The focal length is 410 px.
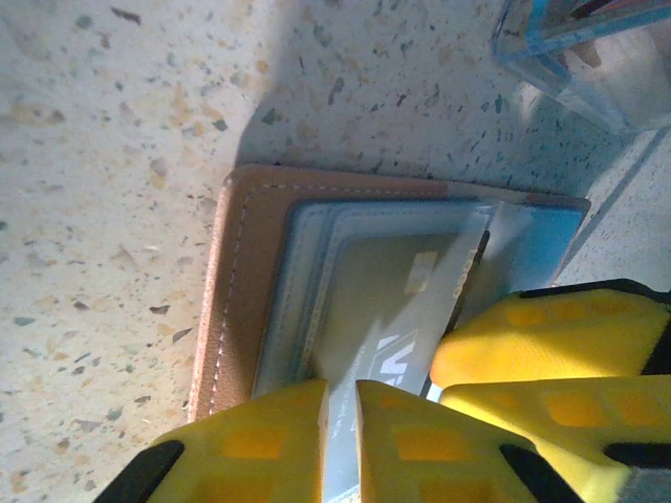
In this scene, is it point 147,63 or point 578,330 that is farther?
point 578,330

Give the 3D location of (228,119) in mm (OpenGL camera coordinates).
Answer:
(-16, 20, -62)

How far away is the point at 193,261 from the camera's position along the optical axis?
70 millimetres

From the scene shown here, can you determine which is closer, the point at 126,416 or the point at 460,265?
the point at 126,416

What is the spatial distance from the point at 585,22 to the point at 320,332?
8.9cm

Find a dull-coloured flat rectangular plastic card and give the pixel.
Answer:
[393,277]

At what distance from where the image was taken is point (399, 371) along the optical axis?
11.7 cm

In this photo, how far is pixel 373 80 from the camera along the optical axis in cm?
7.7

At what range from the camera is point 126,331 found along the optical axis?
6.8 centimetres

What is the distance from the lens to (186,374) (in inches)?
3.14

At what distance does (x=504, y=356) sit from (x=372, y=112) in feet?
0.265

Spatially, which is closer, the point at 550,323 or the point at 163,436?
the point at 163,436

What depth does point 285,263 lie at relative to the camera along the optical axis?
0.252ft

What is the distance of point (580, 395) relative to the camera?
8.9 cm

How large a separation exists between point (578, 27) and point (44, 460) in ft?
0.440

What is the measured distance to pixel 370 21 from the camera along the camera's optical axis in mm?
71

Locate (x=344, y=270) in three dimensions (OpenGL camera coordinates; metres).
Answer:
(0.002, -0.004, -0.086)

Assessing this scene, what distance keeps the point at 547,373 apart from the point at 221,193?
0.104 meters

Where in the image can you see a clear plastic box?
(587,58)
